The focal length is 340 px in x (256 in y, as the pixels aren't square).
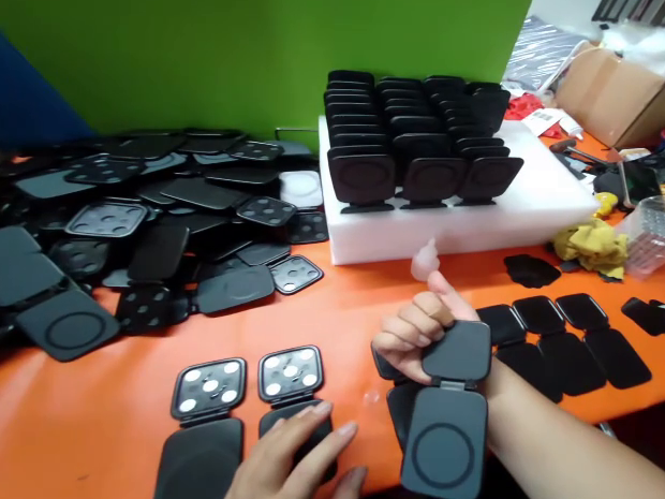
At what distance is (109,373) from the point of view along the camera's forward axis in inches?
16.70

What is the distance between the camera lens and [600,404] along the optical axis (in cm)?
30.9

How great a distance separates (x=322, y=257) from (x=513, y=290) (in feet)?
0.875

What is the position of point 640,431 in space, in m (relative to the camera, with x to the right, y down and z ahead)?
(0.692, 0.567, 0.638)

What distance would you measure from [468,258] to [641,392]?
28.8 centimetres

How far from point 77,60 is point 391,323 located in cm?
62.3

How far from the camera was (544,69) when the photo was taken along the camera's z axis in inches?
31.57

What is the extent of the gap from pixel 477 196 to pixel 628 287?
0.306 metres

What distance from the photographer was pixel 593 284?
1.316 ft

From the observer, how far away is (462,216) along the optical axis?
368 mm

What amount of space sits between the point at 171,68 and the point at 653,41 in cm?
86.5

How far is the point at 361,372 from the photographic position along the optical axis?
0.381m

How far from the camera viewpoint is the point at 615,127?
596mm

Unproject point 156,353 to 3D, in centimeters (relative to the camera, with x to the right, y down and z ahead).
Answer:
(-16.2, 13.6, 42.8)

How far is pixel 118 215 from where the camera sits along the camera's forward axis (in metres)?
0.471

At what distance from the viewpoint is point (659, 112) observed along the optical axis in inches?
20.22

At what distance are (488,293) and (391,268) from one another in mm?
138

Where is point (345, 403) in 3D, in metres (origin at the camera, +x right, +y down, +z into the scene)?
(0.018, 0.200, 0.361)
